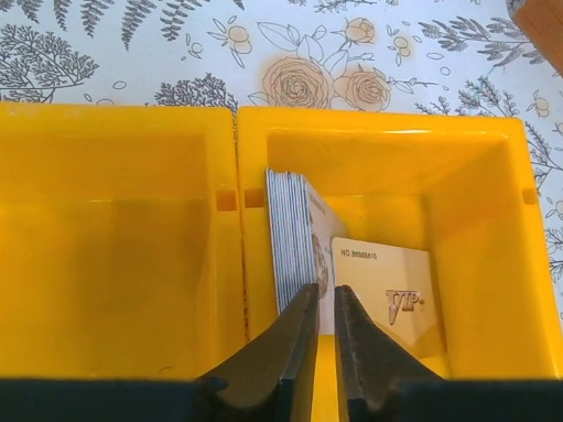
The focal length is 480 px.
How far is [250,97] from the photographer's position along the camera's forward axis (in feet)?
0.861

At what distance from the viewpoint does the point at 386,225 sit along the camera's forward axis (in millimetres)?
248

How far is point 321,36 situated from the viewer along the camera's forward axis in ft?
0.917

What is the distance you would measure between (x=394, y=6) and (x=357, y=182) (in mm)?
135

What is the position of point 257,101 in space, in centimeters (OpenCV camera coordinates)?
(-1.2, -5.9, 26.2)

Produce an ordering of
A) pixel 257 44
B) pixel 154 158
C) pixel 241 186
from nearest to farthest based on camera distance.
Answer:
pixel 241 186 → pixel 154 158 → pixel 257 44

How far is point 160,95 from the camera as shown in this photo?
10.05 inches

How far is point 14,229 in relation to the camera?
0.736 ft

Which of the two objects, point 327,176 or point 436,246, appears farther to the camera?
point 436,246

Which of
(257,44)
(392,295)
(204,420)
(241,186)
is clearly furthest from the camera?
(257,44)

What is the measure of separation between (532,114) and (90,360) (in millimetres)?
284

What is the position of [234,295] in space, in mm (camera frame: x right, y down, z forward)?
(-15, 28, 155)

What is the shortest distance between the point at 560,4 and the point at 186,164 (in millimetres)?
244

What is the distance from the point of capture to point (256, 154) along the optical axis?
169mm

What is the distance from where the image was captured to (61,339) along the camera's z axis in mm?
215

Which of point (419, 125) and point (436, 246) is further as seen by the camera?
point (436, 246)

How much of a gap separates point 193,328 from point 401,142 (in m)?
0.126

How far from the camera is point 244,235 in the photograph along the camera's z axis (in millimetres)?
160

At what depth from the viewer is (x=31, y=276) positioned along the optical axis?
22.0 cm

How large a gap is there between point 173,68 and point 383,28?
5.00 inches

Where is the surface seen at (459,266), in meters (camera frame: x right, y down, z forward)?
(0.086, 0.026, 0.219)

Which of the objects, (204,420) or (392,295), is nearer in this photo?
(204,420)

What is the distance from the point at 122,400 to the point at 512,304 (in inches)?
7.21
